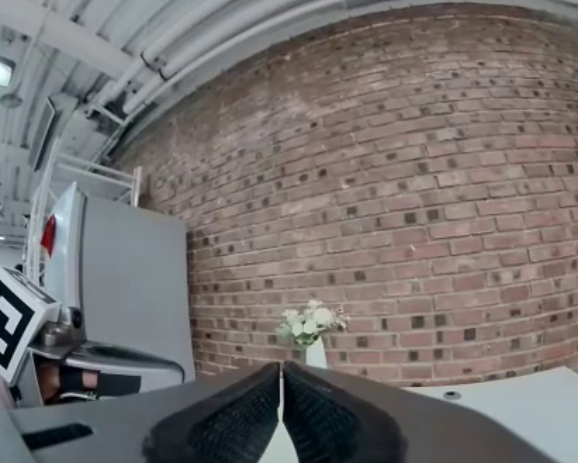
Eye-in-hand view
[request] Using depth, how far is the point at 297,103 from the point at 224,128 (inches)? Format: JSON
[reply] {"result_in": 17.0}
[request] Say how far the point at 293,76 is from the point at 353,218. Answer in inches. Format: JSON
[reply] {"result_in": 32.3}
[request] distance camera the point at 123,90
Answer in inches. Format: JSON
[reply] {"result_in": 45.6}
